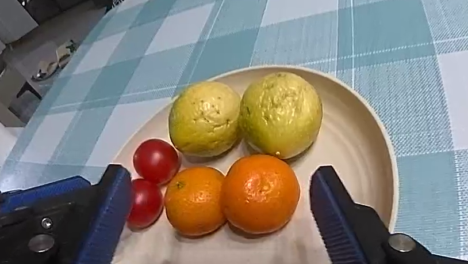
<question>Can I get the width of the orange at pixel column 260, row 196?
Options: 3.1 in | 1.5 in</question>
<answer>1.5 in</answer>
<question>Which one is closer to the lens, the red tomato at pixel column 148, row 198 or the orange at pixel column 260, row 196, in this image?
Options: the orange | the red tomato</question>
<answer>the orange</answer>
